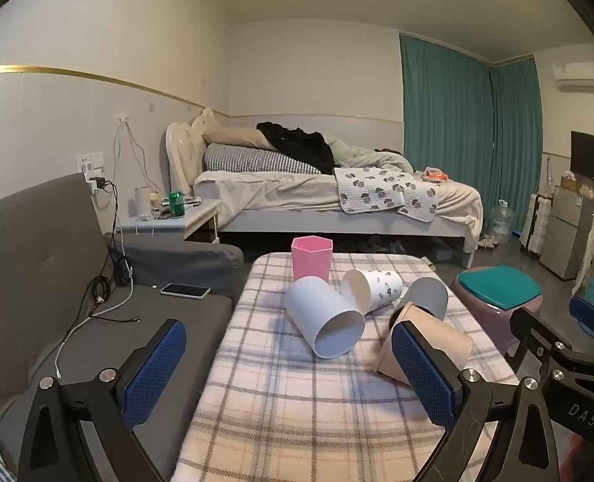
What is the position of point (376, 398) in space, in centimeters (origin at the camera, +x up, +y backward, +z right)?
(-16.6, -22.0, 8.6)

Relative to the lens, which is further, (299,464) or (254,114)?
(254,114)

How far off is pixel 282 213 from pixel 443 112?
2742 millimetres

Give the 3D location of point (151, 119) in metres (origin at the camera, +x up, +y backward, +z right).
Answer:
(0.714, -1.150, -0.826)

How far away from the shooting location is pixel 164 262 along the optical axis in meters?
0.771

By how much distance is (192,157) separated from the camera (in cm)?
148.1

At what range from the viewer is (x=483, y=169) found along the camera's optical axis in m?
2.759

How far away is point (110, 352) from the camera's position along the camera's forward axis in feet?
1.510

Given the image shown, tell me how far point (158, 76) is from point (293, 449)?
5.733 feet

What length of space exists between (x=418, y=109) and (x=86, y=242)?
340.2 centimetres

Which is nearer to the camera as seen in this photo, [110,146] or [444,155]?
[110,146]

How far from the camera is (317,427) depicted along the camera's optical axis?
0.191m

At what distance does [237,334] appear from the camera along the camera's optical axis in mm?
319

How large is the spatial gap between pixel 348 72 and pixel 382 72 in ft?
1.391

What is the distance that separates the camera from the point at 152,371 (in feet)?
0.223

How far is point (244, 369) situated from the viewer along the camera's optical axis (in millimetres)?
261

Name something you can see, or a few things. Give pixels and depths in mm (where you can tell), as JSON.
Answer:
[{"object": "plaid-covered table", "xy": [297, 420], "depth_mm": 198}, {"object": "pink hexagonal cup", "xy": [312, 262], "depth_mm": 369}, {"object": "nightstand", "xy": [175, 220], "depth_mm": 982}, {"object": "grey sofa", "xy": [32, 265]}, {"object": "beige cup", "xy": [448, 338], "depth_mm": 204}, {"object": "bed", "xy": [334, 200], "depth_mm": 1473}]
